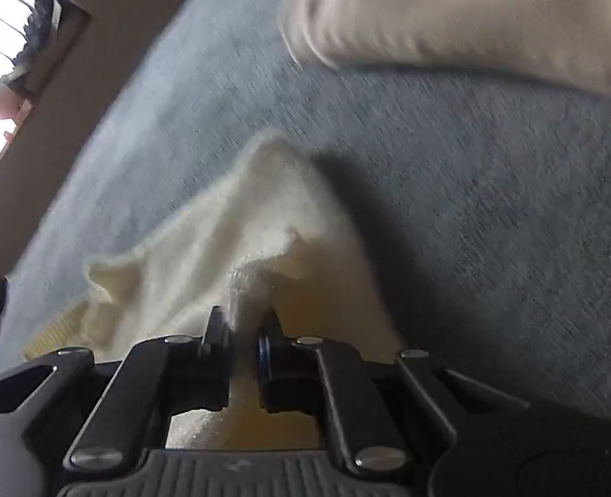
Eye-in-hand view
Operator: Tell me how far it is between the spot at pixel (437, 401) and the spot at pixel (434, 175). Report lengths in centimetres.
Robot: 13.0 centimetres
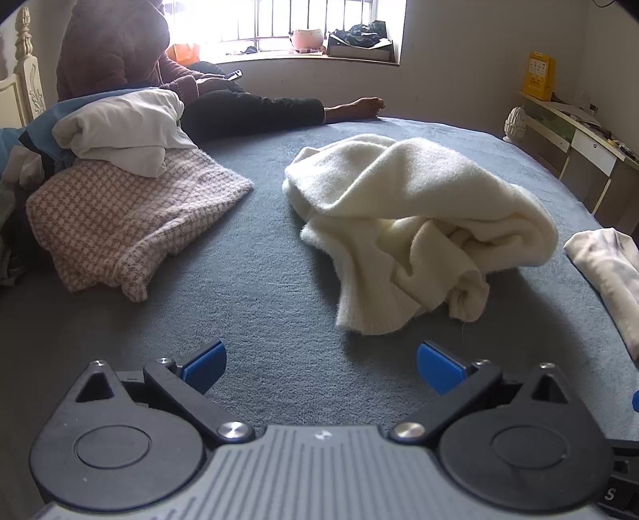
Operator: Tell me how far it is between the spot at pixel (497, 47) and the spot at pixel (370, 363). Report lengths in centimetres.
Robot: 182.6 centimetres
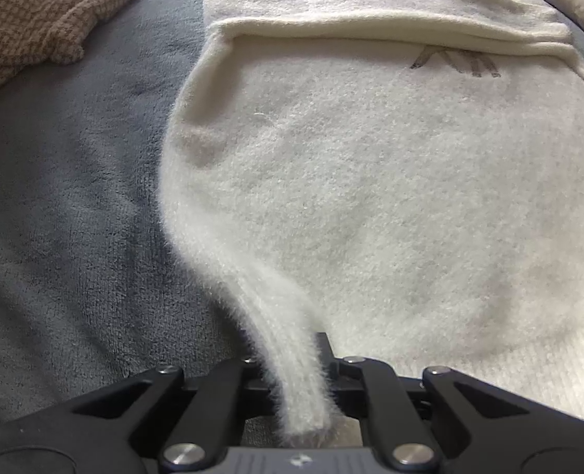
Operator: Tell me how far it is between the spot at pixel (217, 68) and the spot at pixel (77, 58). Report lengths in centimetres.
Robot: 19.5 centimetres
